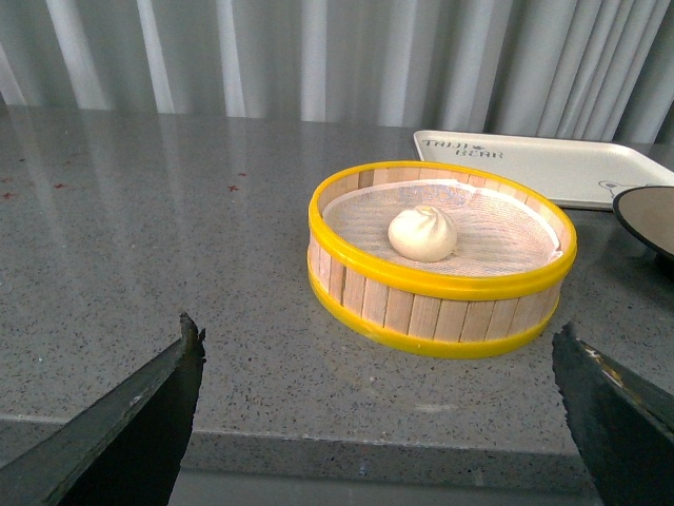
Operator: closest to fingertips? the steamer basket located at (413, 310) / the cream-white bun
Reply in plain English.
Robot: Weighing the steamer basket against the cream-white bun, the one closer to the hand is the steamer basket.
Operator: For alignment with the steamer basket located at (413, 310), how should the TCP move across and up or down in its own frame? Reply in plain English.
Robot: The in-plane displacement from the gripper axis to the steamer basket located at (413, 310) amounts to 4.3 cm right and 10.2 cm down.
